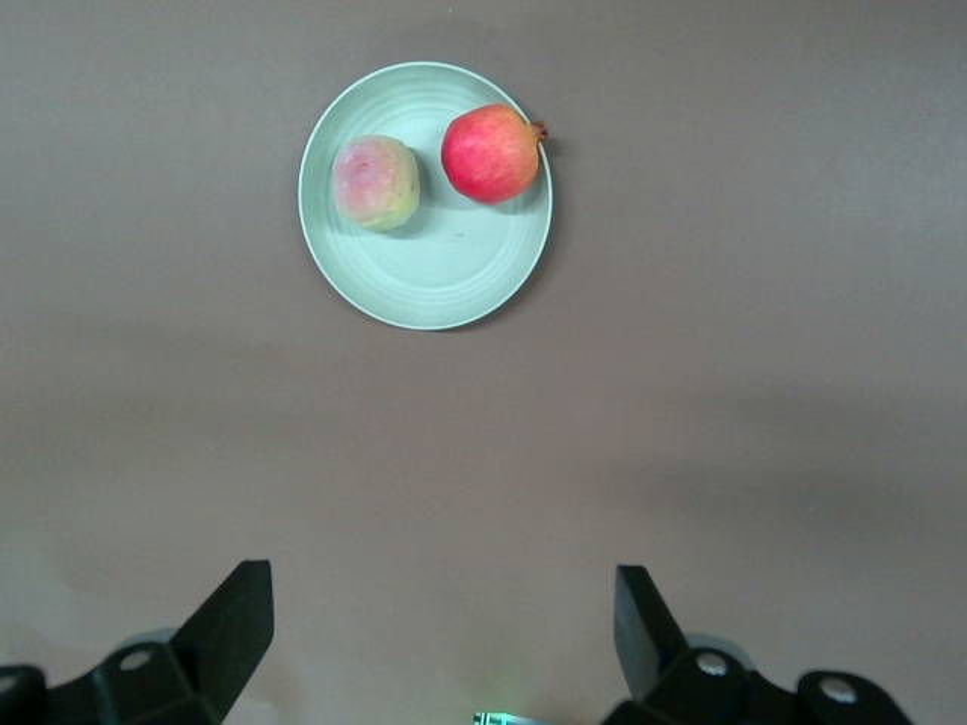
- The fruit at (488, 151): how wide? (in metres)
- Roughly 0.076 meters
- Where along the depth axis is the green plate, counting from the camera? (in metres)
- Roughly 0.542 meters
